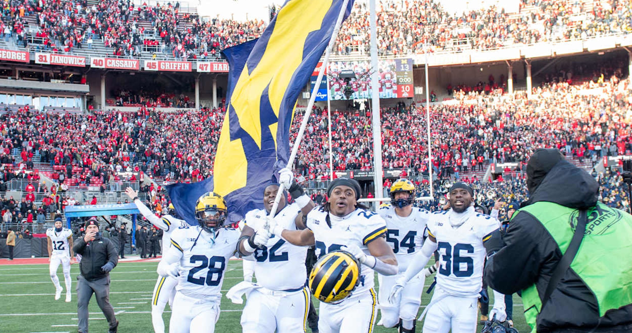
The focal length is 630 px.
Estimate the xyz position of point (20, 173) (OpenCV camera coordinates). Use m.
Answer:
(-14.41, 0.40, 31.98)

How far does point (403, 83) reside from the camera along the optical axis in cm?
4428

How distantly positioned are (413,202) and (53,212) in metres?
24.3

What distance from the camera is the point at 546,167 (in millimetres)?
3188

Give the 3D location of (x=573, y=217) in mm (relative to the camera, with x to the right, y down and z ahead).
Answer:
(1244, 245, 2930)

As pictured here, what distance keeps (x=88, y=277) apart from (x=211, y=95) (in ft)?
137

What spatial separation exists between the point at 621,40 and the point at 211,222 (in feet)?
129

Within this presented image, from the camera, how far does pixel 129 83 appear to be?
163 feet

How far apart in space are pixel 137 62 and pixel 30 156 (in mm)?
12892

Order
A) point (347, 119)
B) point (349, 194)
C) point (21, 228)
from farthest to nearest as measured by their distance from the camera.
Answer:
point (347, 119) > point (21, 228) > point (349, 194)

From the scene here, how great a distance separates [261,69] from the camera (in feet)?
23.2

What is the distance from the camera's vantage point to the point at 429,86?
47982mm

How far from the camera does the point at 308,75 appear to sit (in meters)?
6.41

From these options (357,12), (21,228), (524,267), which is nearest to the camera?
(524,267)

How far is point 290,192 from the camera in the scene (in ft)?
19.8

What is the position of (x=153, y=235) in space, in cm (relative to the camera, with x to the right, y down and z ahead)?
(-699, 298, 2758)

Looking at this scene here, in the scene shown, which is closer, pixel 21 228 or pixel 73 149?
pixel 21 228

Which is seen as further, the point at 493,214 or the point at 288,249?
the point at 493,214

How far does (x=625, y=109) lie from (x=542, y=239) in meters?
37.1

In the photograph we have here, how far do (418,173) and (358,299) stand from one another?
28625 mm

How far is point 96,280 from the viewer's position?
397 inches

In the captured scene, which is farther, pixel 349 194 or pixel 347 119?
pixel 347 119

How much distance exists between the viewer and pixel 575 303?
2.81 meters
